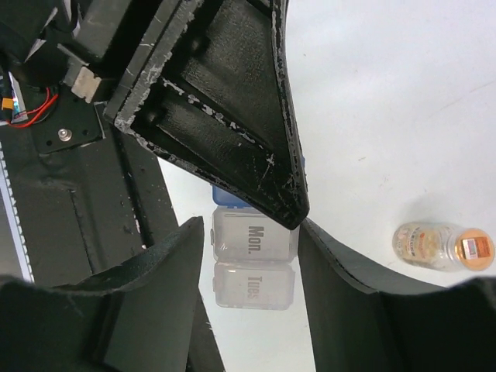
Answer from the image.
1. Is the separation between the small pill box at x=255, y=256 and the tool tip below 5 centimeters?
yes
